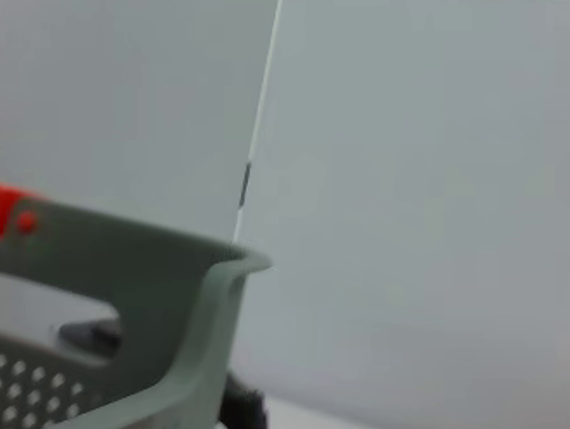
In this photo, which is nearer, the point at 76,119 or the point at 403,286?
the point at 76,119

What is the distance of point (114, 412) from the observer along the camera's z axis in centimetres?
28.3

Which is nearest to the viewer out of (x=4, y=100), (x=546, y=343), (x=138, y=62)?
(x=4, y=100)

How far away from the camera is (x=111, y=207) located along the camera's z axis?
762mm

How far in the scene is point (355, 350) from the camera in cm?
93.4

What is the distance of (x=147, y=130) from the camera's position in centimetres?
78.6

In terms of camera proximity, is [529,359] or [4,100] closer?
[4,100]

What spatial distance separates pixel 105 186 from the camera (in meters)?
0.748

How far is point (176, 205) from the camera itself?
2.806 ft

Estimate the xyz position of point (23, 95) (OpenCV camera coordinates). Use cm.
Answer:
(-16.2, -7.4, 63.9)

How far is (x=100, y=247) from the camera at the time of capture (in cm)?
43.0

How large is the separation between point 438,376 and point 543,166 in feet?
0.647

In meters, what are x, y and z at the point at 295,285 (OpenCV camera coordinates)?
(0.009, 0.064, 0.953)

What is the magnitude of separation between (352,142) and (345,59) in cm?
7.4

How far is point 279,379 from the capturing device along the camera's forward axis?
959mm

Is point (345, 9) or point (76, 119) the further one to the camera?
point (345, 9)

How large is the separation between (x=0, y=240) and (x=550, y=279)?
546 millimetres

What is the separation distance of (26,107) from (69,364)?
0.252 m

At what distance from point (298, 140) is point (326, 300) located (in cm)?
14.6

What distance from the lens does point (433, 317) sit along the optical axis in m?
0.910

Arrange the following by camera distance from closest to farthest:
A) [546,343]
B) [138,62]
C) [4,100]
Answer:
[4,100] < [138,62] < [546,343]

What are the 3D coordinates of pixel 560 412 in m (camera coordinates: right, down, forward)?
(0.220, 0.159, 0.874)

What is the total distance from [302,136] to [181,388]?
0.644 m
